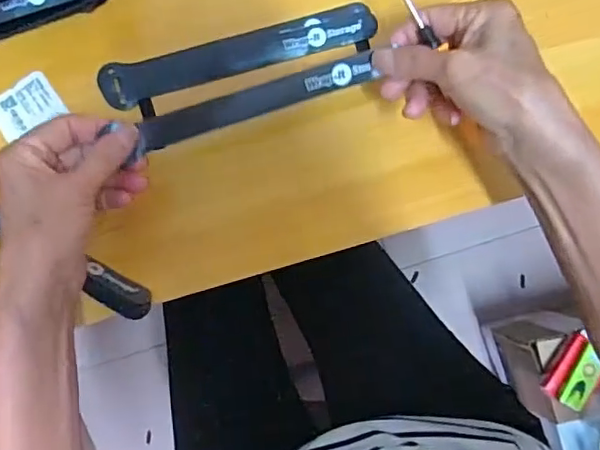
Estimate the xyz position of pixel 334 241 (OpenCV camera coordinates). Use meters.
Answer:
(0.024, 0.012, 0.427)

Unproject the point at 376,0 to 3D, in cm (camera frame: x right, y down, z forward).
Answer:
(5.4, -16.5, 41.2)

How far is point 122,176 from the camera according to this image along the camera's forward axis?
0.332 m

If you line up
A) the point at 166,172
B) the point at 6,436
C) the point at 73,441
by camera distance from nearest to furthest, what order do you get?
1. the point at 6,436
2. the point at 73,441
3. the point at 166,172

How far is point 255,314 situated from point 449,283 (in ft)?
1.607

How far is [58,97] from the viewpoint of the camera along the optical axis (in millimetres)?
391

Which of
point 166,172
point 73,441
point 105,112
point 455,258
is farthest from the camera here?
point 455,258

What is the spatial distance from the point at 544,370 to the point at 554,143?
1.613 feet

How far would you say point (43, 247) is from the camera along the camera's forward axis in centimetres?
28.0

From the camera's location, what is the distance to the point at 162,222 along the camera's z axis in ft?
1.386

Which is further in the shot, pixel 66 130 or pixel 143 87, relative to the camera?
pixel 143 87

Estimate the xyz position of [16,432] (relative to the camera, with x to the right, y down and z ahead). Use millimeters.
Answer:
(-149, 108, 280)

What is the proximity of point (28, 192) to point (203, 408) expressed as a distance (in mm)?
285

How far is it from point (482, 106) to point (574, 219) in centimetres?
8.0

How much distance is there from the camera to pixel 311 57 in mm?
400

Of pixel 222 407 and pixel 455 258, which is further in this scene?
pixel 455 258

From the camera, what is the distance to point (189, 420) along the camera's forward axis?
19.50 inches

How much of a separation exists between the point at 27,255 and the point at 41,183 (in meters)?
0.043

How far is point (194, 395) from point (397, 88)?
31.9 cm

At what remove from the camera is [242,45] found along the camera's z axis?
403 millimetres

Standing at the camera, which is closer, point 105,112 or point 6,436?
point 6,436

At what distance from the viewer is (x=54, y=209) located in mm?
292

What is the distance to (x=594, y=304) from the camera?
33.7 cm
